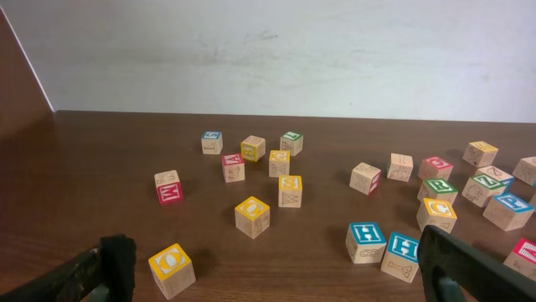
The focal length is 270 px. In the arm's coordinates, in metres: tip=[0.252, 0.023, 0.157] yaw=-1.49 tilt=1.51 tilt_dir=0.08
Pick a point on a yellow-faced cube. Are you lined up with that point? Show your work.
Yellow-faced cube: at (291, 184)
Where the gripper would land if lowered straight down: below the image
Offset right in the image ≈ 0.031 m
Offset up in the image ≈ 0.224 m
Image right, in the arm's axes = (cos(yaw), sin(yaw)) = (cos(-1.49), sin(-1.49)) = (0.081, -0.997)
Image up, in the arm's axes = (-sin(yaw), cos(yaw)) = (0.997, 0.081)
Move = offset right · image right + offset up · image up = 0.031 · (0.081, -0.997) + 0.224 · (0.997, 0.081) = (0.226, -0.013) m
Target = tip + move = (0.252, 0.023) + (0.226, -0.013) = (0.478, 0.010) m
Distance to move = √(0.226² + (-0.013)²) = 0.226 m
Lined up (within 0.02 m)? 0.226 ≥ 0.02, so no
